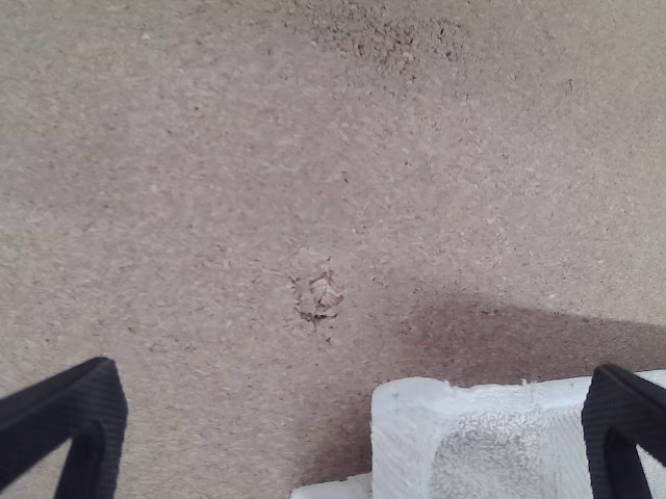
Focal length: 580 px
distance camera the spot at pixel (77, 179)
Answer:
12.5 centimetres
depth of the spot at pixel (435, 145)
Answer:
15.3 centimetres
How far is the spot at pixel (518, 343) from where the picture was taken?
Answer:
17.0 centimetres
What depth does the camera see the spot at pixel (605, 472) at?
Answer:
8.2 centimetres
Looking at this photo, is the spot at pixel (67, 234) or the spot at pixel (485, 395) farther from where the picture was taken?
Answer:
the spot at pixel (485, 395)
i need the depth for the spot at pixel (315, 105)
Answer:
14.1 centimetres
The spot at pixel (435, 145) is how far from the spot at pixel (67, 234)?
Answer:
10.0 centimetres
